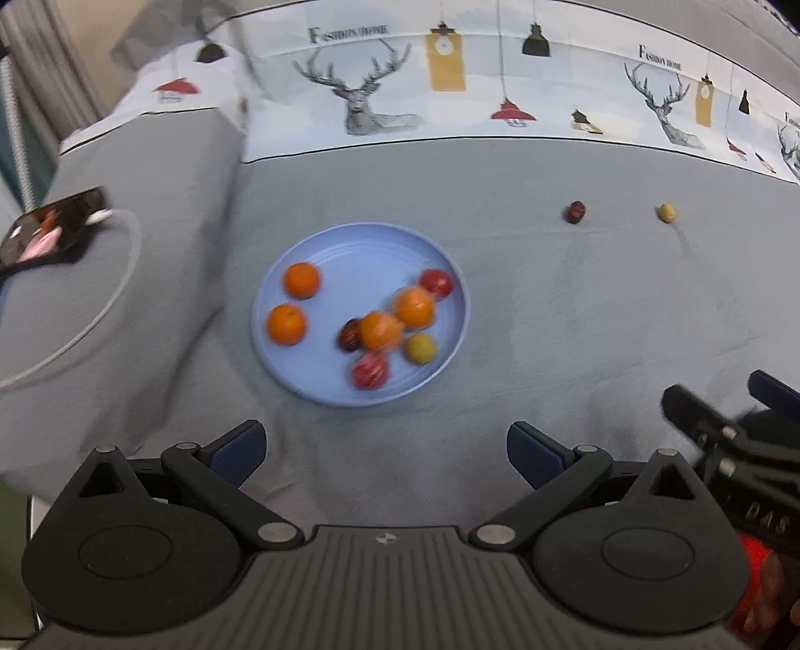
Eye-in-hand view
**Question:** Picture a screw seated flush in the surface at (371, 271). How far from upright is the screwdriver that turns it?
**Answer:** 4°

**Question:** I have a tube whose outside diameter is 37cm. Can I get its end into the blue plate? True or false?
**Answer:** False

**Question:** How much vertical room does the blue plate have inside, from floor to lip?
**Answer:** 2cm

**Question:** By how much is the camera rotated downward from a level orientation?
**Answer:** 60°

